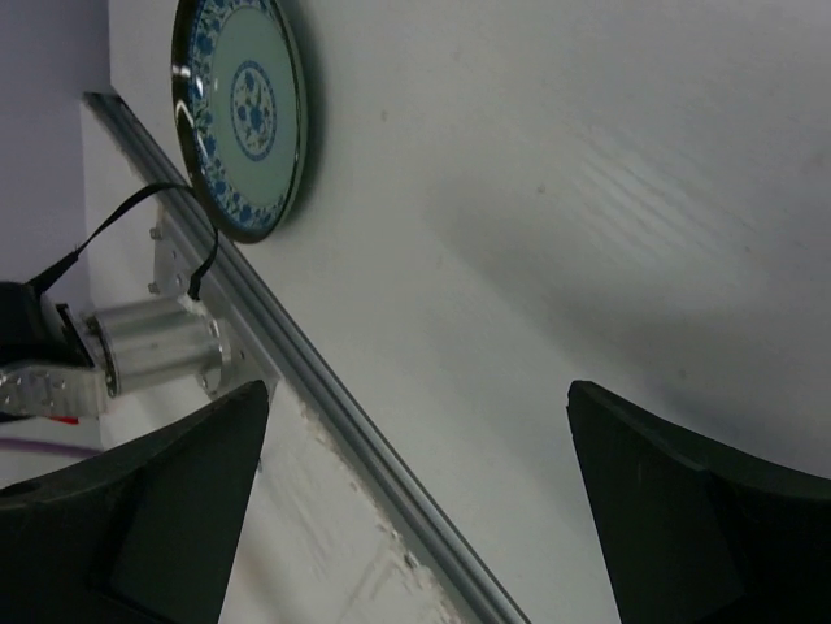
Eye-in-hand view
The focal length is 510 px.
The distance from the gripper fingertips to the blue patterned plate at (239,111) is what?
Roughly 23.0 centimeters.
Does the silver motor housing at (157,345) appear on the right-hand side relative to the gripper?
nope
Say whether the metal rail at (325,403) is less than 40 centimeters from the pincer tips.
yep
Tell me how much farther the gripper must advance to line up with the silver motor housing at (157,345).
About 13.7 centimeters.
